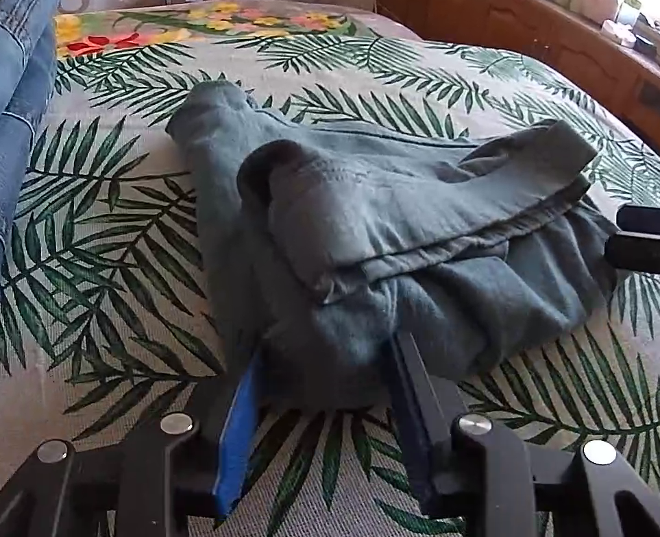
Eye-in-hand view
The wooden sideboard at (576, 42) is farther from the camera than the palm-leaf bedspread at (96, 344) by 37 in.
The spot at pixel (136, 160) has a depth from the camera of 7 in.
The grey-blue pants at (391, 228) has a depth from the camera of 5 in.
